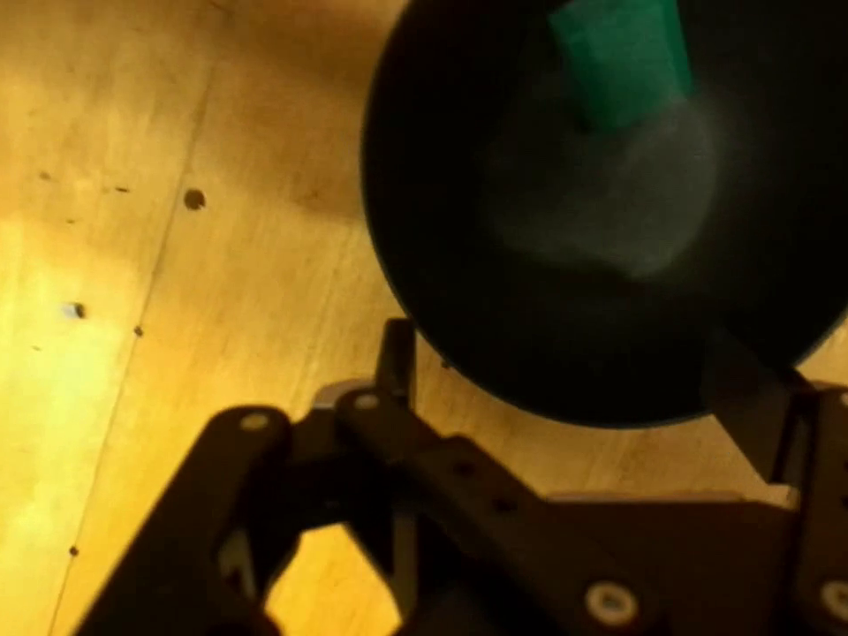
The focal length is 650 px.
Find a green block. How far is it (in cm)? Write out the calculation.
Pixel: (628, 62)
Edges: (567, 70), (685, 47)
Size in the image = sqrt((685 - 567)^2 + (70 - 47)^2) = 120 px
Real size: about 4.7 cm
Distance = focal length * real size / size in the image = 650 * 4.7 / 120 = 25.5 cm
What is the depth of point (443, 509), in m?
0.086
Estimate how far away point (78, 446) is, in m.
0.337
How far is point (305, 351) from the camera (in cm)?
31.6
